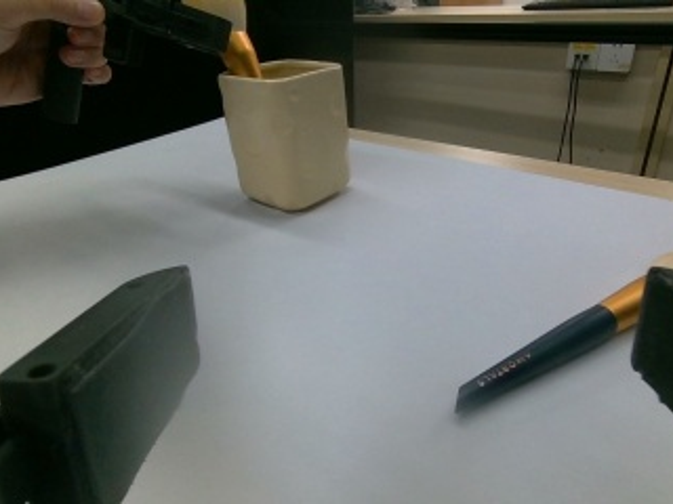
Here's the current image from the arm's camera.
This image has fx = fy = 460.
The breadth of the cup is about 9.6 centimetres.
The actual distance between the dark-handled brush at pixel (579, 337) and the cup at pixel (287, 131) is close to 24.6 centimetres.
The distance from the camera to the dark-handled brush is 22.0 centimetres.
